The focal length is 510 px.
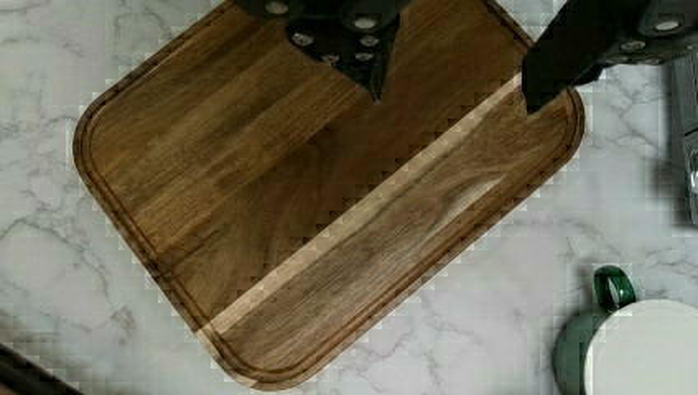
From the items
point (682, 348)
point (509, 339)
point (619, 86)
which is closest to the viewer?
point (682, 348)

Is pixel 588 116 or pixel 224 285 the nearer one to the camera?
pixel 224 285

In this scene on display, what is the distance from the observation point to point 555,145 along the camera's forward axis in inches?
18.12

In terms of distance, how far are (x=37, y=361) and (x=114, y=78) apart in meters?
0.260

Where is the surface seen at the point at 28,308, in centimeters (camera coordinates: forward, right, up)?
(44.9, -28.9, -10.3)

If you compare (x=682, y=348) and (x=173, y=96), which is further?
(x=173, y=96)

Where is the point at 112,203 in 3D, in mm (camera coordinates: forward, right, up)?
(449, -215, -9)

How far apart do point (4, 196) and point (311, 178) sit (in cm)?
28.1

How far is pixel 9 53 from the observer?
48.0 centimetres

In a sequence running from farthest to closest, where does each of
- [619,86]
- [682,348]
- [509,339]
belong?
[619,86], [509,339], [682,348]

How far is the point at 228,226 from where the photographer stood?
445mm

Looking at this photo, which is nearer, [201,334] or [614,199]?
[201,334]

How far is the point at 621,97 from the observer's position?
47.9cm

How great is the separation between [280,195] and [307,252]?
56 millimetres

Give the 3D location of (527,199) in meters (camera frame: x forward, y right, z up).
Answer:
(0.462, 0.155, -0.007)

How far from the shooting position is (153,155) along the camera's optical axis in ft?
1.494

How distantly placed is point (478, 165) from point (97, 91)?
355mm

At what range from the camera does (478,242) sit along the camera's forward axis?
0.457m

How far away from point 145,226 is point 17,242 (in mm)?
122

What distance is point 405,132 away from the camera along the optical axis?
0.457 m

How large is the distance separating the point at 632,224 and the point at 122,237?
46.0cm

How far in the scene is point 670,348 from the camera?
0.390 metres

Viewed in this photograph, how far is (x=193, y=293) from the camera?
435 mm
